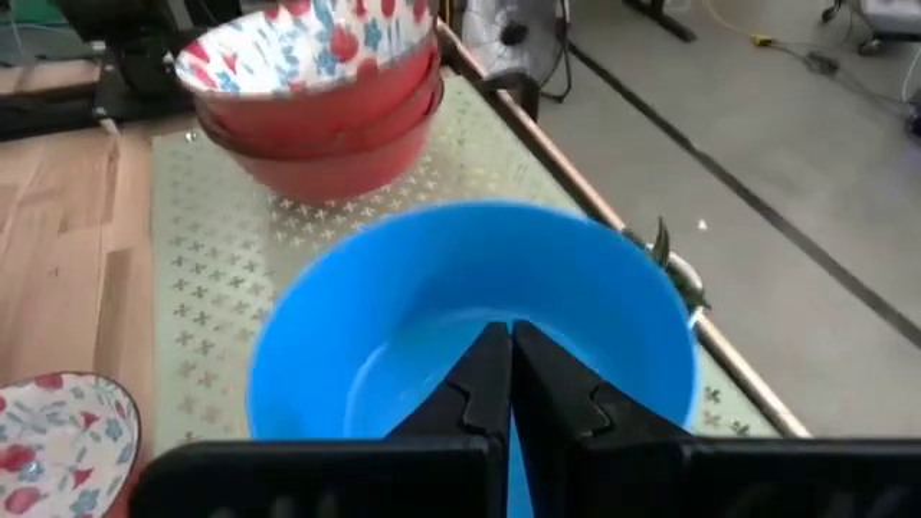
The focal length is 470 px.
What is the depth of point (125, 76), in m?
0.53
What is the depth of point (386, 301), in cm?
18.2
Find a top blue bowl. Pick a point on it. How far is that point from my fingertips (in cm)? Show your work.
Where the fingertips would meet: at (515, 341), depth: about 10.9 cm
Top blue bowl: at (432, 301), depth: about 19.1 cm
Forward = object depth - fingertip depth = 19.1 - 10.9 = 8.2 cm
Right of the fingertips: about -2.6 cm
Down from the fingertips: about -0.2 cm
Straight-line distance = sqrt(forward^2 + right^2 + down^2) = sqrt(8.2^2 + (-2.6)^2 + (-0.2)^2) = 8.6 cm
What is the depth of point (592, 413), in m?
0.06
